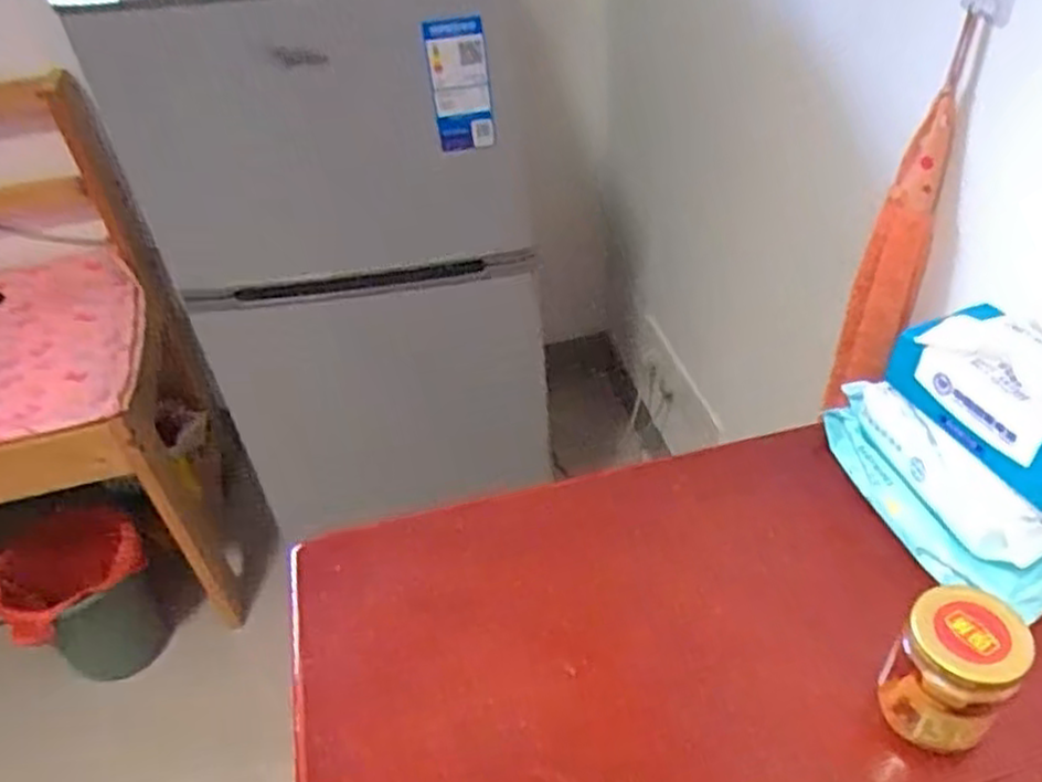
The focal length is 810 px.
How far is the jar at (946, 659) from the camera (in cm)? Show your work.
Edge pixels: (991, 595), (916, 747)
Physical size ≈ 10.2 cm
Size in the image = √((991 - 916)² + (747 - 595)²) = 169 px
Depth = focal length × physical size / size in the image = 810 × 10.2 / 169 = 48.9 cm
